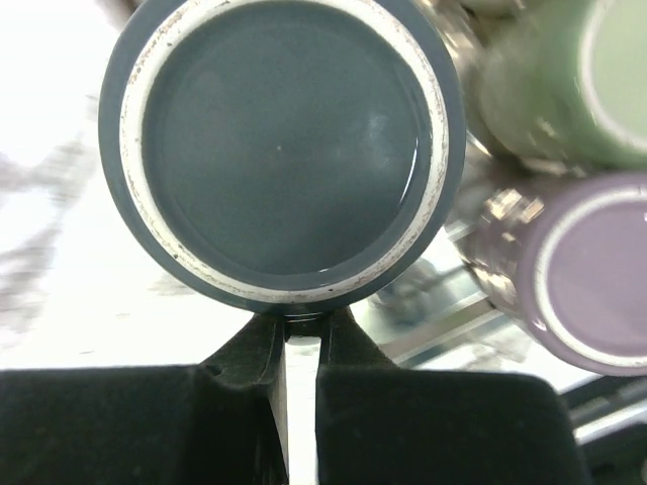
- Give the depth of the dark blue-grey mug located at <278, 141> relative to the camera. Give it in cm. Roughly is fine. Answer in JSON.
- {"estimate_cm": 10}
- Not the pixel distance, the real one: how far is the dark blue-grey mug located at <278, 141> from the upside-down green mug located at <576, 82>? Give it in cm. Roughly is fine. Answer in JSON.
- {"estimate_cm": 11}
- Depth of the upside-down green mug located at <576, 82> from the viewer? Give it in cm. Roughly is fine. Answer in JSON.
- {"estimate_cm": 14}
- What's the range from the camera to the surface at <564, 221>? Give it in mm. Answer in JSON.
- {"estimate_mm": 150}
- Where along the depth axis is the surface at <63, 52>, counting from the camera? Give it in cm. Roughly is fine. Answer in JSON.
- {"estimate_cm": 23}
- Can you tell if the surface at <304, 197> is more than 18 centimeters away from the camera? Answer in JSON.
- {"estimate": false}
